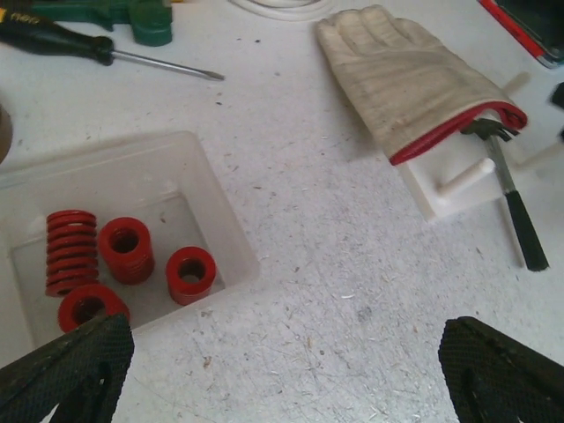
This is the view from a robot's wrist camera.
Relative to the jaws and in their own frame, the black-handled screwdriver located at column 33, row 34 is 0.21 m to the left, 0.09 m up and 0.24 m forward.
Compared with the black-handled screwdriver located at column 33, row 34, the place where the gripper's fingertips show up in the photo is lower.
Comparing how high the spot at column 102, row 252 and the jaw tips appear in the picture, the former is higher.
